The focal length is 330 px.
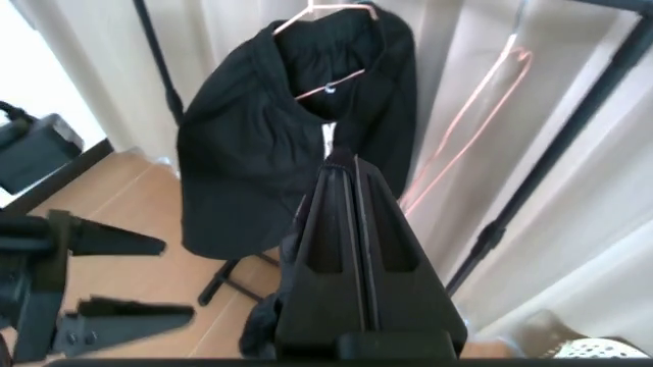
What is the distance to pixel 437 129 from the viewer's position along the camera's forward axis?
0.71 metres

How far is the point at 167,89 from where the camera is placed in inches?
30.32

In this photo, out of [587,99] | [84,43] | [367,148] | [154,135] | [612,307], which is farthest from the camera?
[154,135]

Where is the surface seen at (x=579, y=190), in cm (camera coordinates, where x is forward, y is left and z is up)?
(70.4, -54.0, -1.1)

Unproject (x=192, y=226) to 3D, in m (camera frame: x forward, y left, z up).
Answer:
(0.621, 0.249, -0.078)

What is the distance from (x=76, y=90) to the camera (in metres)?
1.55

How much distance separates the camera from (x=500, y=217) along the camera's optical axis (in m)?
0.54

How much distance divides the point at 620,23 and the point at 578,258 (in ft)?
1.73

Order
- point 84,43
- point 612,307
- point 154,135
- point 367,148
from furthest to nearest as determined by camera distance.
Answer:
point 154,135
point 84,43
point 612,307
point 367,148

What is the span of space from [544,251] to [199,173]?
2.743 ft

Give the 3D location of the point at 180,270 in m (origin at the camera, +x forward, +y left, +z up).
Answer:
(1.415, 0.622, -0.366)

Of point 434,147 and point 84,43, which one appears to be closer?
point 434,147

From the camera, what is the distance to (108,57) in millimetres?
1258

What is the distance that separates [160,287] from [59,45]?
110.2 cm

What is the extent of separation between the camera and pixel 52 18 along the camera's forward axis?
1250 mm

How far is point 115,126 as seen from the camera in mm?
1694

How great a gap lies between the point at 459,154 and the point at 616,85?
1.461 feet

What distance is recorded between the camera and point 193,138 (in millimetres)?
465

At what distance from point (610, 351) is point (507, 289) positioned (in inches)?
12.49

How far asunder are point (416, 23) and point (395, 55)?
9.4 centimetres

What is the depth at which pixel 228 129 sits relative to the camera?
47.2cm

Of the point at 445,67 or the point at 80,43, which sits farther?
the point at 80,43

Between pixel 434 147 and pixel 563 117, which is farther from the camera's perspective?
pixel 434 147
